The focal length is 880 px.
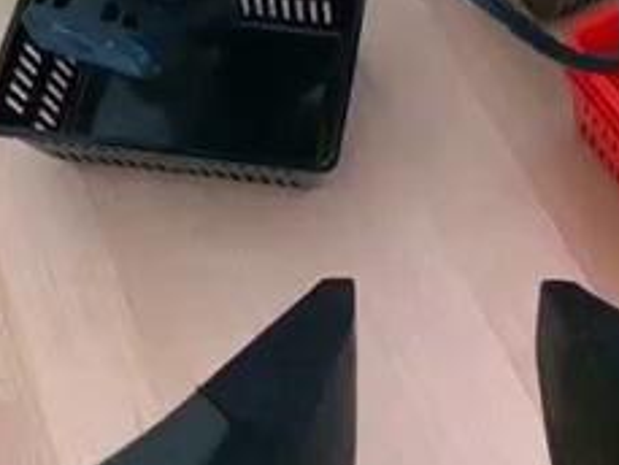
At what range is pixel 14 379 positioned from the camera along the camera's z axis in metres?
0.386

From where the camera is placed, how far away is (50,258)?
40.6 centimetres

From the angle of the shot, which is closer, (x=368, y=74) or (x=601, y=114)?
(x=601, y=114)

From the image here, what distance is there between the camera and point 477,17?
435 millimetres

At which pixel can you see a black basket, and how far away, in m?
(266,93), 0.426 m

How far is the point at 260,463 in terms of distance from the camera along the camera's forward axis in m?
0.064

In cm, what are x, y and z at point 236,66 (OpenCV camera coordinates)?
(-3.6, -8.3, 43.4)

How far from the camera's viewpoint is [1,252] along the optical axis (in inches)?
16.13

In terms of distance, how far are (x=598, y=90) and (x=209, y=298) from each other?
0.614 ft

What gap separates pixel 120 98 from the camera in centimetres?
43.4

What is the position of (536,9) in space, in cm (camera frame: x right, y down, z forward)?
(11.4, -11.2, 42.7)

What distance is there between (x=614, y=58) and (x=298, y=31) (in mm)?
163

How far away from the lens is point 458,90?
41.9 cm

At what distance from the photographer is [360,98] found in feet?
1.387

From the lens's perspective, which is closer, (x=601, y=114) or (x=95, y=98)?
(x=601, y=114)

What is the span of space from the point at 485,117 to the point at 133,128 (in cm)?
16.9

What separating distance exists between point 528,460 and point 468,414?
0.095 ft

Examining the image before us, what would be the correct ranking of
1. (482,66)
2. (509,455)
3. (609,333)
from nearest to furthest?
(609,333), (509,455), (482,66)
